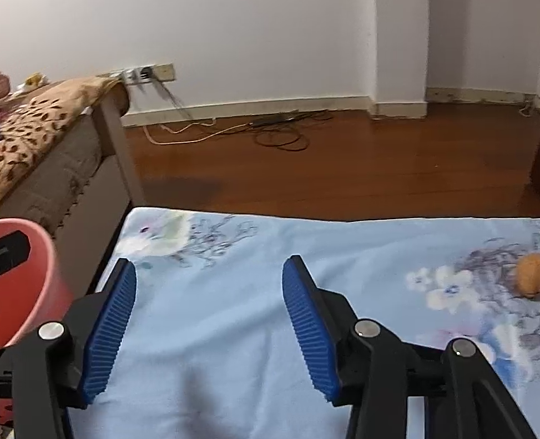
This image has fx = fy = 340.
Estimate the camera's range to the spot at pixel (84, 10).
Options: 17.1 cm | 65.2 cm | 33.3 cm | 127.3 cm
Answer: 127.3 cm
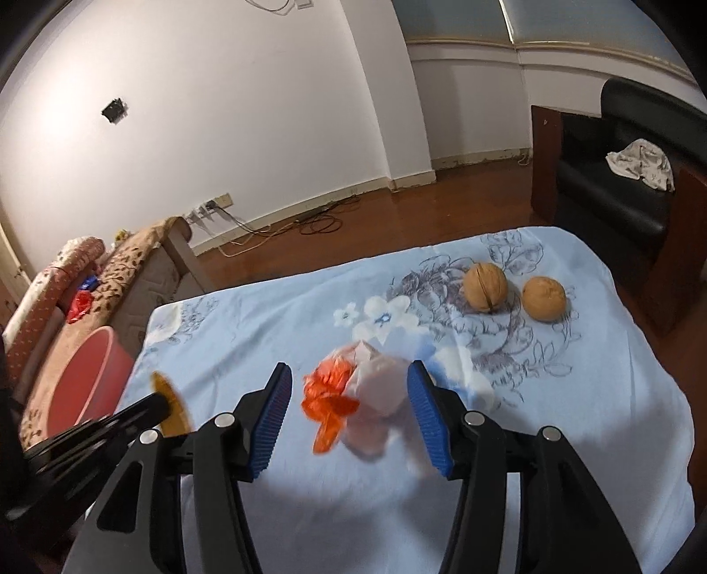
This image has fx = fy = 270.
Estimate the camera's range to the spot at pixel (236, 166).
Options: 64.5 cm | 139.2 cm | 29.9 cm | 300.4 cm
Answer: 139.2 cm
